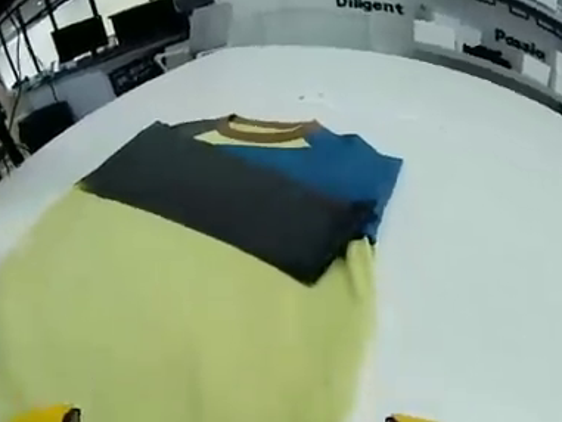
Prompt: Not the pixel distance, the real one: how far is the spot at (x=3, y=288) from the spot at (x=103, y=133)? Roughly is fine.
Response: 14 in.

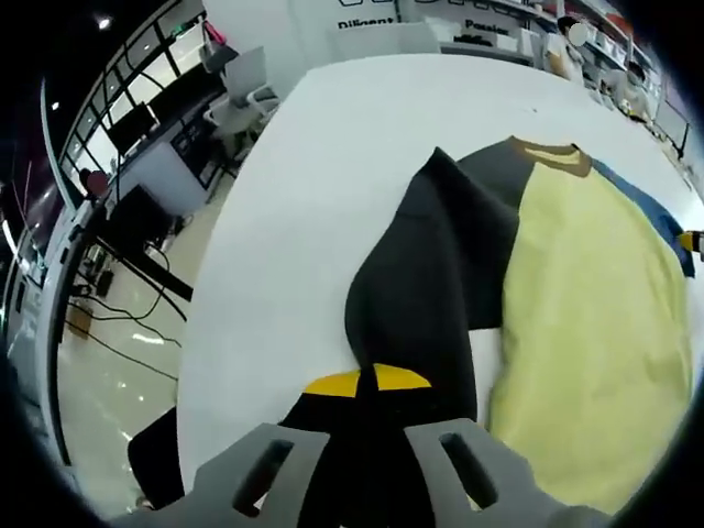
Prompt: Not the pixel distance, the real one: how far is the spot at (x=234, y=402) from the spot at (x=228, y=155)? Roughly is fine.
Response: 86 in.

